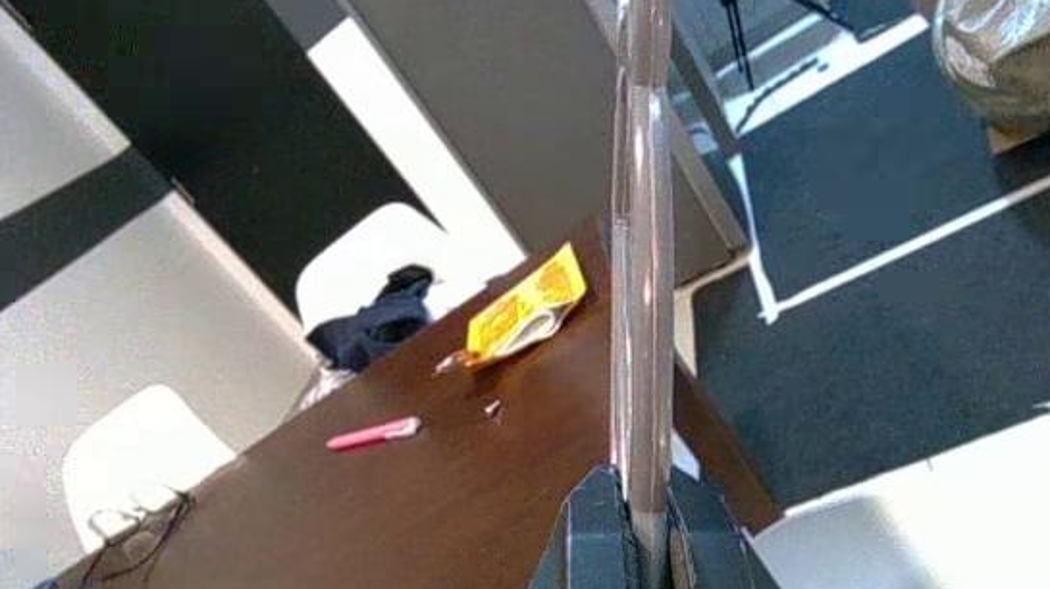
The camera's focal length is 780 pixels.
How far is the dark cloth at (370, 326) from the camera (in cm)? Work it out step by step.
Physical span ≈ 18.8 cm
Edges: (328, 357), (431, 283)
Span in the image = √((431 - 328)² + (357 - 283)²) = 127 px
Distance from the camera = focal length × physical span / span in the image = 780 × 18.8 / 127 = 115.5 cm
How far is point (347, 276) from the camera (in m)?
1.26
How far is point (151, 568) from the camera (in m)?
0.79
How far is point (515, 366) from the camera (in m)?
0.61
